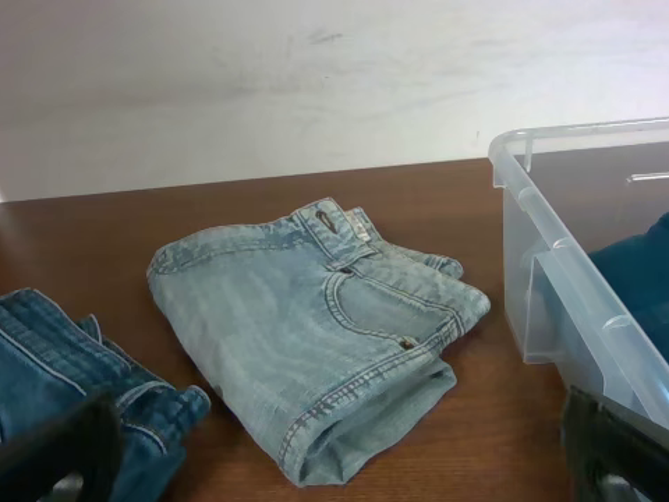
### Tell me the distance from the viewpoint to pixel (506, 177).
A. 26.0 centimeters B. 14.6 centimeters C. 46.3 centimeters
A

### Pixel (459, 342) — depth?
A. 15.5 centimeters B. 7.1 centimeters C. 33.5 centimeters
C

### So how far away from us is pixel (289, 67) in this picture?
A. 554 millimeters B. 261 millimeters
A

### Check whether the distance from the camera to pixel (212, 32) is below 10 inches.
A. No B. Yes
A

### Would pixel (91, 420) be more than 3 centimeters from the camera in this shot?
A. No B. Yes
B

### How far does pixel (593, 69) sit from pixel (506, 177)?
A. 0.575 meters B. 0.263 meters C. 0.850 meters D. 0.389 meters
D

